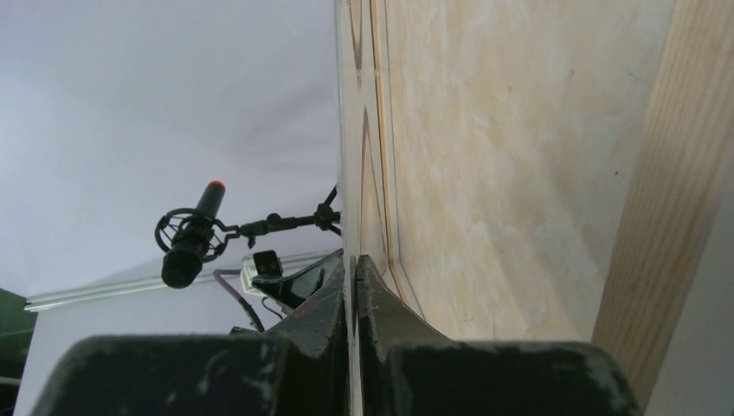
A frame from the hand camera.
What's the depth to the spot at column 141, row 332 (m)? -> It's about 1.022 meters away.
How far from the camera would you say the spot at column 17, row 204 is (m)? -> Close to 0.696 meters.
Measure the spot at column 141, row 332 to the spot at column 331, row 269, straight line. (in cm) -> I'd say 92.1 centimeters.
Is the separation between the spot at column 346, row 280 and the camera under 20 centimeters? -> Yes
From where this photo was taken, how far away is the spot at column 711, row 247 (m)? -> 0.066 meters, roughly.
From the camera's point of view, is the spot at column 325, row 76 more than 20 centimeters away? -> Yes
